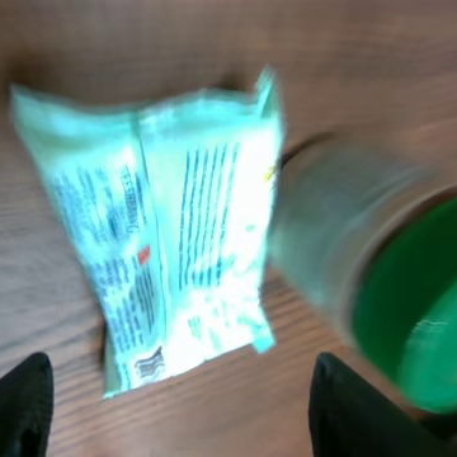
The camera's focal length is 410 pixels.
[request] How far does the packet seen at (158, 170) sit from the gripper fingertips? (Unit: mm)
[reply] About 56 mm
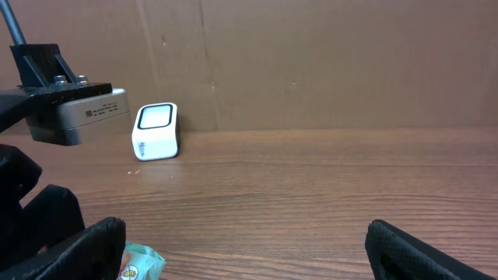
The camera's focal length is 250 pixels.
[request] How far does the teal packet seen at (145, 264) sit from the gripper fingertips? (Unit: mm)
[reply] About 123 mm
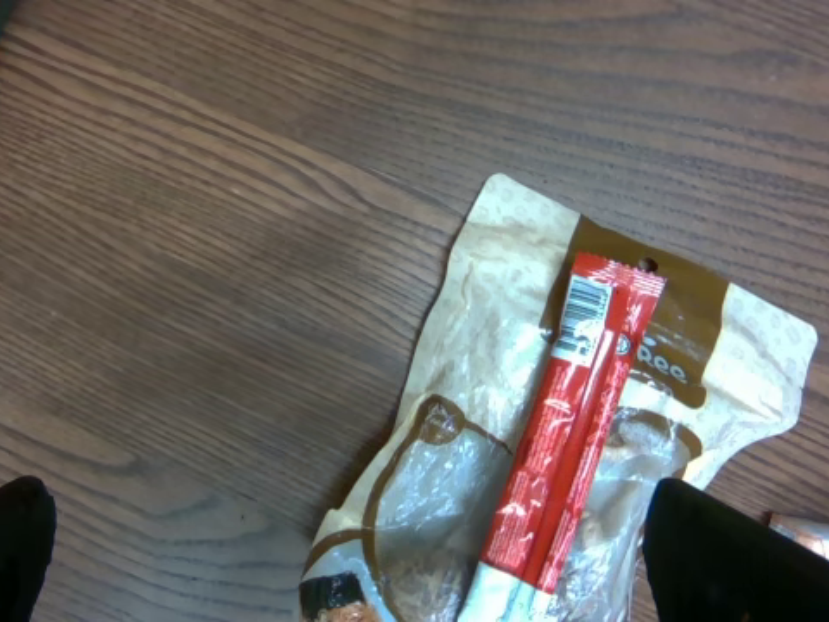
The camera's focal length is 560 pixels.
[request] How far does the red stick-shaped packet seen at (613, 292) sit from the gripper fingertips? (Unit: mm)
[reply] About 161 mm
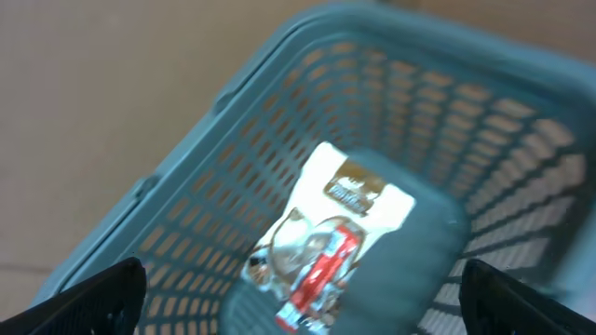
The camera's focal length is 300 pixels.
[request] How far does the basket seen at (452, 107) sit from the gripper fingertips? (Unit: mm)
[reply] About 270 mm
